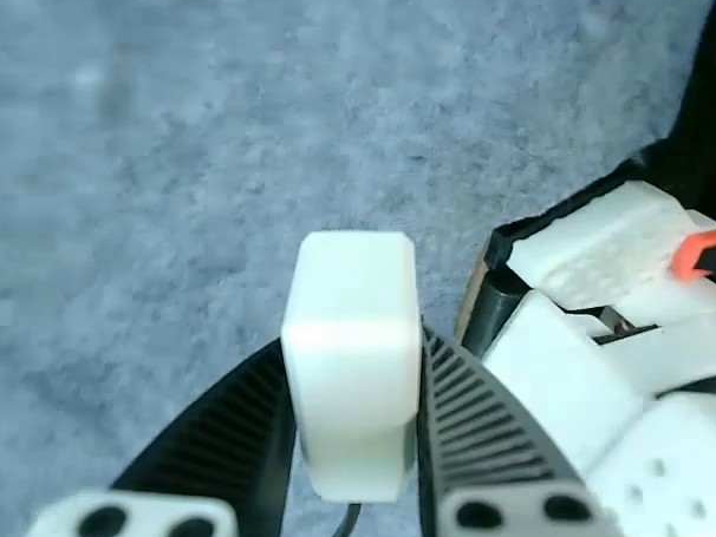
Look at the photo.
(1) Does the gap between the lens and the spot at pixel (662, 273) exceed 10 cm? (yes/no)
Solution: Yes
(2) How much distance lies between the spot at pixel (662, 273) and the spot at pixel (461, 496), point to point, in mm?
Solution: Roughly 161 mm
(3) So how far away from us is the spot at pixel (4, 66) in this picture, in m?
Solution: Roughly 0.104 m
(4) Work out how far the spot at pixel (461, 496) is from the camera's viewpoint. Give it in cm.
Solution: Roughly 7.8 cm
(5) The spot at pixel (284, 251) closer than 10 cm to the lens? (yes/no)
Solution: No
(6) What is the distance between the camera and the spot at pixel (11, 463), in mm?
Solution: Roughly 156 mm
